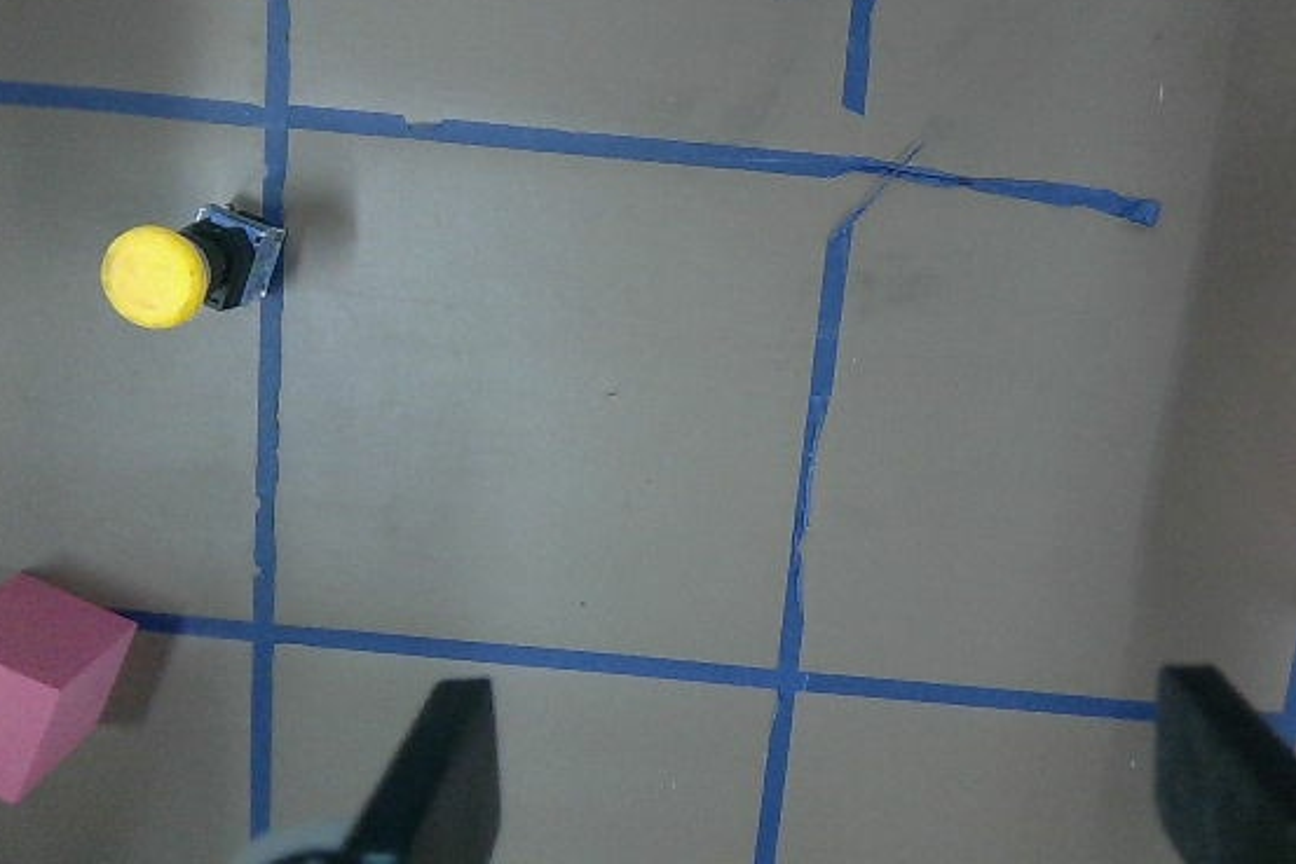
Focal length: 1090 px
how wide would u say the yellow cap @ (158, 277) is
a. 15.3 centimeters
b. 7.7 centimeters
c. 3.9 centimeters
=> c. 3.9 centimeters
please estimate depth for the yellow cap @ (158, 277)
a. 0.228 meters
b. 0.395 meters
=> b. 0.395 meters
